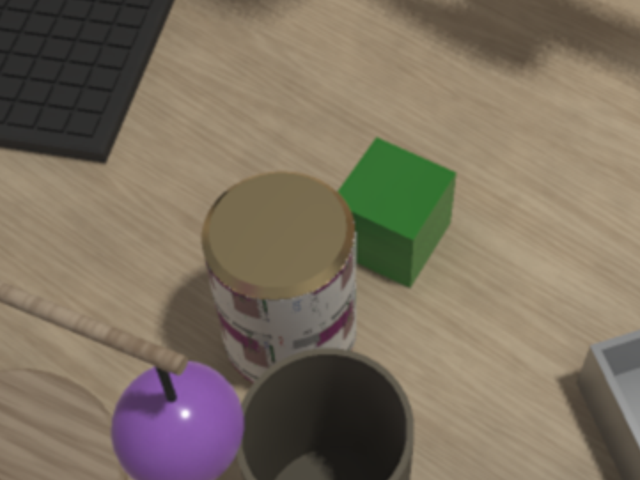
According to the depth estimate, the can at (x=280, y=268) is 50.3 cm from the camera.
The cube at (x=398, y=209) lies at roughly 58.7 cm from the camera.
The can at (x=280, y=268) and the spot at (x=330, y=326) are 5.4 cm apart.
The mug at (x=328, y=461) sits 56.3 cm from the camera.
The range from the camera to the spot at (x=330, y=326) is 54.1 cm.
